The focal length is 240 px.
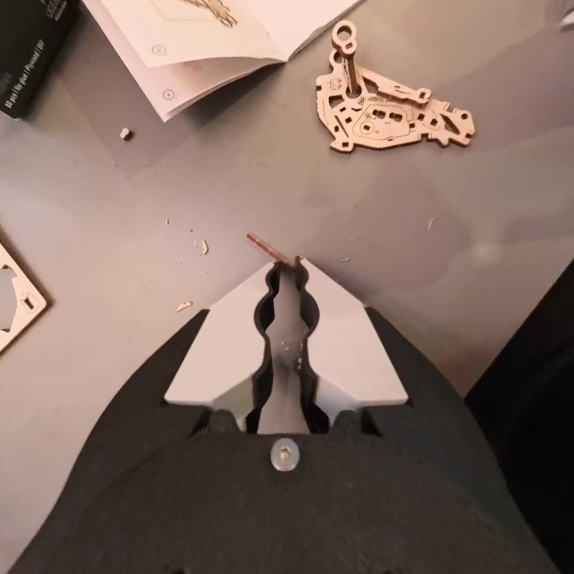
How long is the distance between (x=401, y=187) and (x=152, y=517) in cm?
17.2

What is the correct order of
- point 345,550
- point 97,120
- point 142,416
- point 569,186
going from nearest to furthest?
1. point 345,550
2. point 142,416
3. point 569,186
4. point 97,120

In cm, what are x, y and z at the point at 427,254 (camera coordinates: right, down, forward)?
(8.4, -1.9, 14.5)

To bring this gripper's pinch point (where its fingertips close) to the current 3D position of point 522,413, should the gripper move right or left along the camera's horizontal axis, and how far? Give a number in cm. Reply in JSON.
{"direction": "right", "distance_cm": 13.5}

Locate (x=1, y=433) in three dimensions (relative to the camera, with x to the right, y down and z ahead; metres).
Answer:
(-0.221, 0.113, 0.186)

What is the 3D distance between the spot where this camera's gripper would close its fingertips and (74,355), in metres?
0.172

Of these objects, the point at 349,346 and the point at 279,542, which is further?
the point at 349,346

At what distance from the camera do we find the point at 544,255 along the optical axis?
0.136 metres

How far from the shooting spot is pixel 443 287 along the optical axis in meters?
0.144

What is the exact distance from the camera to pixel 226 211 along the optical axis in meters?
0.161

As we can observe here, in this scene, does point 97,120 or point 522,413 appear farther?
point 97,120

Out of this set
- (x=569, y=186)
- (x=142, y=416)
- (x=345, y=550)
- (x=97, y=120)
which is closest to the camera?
(x=345, y=550)

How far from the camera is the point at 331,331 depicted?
0.084m

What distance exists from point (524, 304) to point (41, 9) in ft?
1.145

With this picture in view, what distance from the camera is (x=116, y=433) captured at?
2.21 inches

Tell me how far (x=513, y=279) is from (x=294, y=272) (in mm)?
127

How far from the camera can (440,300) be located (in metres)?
0.144

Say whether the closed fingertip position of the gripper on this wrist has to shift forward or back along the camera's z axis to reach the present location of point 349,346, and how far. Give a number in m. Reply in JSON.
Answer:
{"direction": "back", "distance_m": 0.073}

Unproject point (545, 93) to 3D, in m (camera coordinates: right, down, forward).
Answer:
(0.145, -0.109, 0.135)

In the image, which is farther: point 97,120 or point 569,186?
point 97,120

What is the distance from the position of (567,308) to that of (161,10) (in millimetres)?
271

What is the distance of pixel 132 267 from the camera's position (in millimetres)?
170

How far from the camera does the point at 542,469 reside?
5.04 inches

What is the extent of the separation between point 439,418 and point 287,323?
10.4 cm

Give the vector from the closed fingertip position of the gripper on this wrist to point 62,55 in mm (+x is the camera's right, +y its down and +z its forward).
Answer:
(-164, -153, 24)

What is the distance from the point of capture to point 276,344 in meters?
0.157

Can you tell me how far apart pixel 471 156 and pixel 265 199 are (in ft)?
0.410
